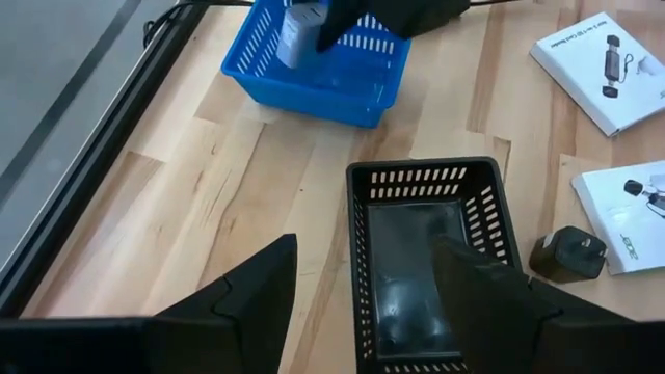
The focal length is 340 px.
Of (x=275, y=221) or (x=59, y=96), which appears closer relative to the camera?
(x=275, y=221)

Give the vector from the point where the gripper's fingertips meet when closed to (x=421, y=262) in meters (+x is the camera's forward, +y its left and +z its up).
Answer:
(0.165, -0.060, -0.040)

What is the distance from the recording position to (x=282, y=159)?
1.041 feet

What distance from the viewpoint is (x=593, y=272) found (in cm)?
23.1

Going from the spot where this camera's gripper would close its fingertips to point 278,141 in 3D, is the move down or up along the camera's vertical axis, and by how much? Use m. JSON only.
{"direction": "up", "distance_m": 0.066}

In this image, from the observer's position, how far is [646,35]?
34.6 cm

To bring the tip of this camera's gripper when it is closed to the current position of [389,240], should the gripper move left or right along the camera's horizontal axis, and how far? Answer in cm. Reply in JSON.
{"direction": "right", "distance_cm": 3.5}

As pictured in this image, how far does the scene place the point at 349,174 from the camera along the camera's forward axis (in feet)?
0.814

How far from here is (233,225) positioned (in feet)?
0.972

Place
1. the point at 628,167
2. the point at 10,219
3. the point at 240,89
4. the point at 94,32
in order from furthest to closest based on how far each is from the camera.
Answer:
the point at 94,32
the point at 10,219
the point at 240,89
the point at 628,167

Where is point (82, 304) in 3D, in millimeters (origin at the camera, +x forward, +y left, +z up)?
(278, 211, -96)

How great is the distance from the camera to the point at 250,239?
29.1 centimetres

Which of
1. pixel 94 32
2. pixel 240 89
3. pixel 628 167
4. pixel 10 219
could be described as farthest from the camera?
pixel 94 32

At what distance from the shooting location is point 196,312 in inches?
2.32

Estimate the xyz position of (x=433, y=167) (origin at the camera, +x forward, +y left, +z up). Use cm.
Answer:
(25.7, -7.5, 1.7)

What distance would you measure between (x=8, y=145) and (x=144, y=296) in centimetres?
163.6

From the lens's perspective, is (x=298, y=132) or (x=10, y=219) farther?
(x=10, y=219)

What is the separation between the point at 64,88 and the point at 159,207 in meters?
1.612

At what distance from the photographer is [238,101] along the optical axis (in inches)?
13.53

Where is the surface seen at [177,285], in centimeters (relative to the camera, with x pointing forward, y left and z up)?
(28.0, 13.2, -7.9)

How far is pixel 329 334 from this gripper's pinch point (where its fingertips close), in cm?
17.8

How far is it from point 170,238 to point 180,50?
214 millimetres

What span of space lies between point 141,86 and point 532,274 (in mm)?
399

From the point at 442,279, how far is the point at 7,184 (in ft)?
5.865

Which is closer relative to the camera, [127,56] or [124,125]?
[124,125]

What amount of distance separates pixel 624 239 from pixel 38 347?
34.3 cm

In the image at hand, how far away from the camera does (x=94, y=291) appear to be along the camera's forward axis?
0.281 meters
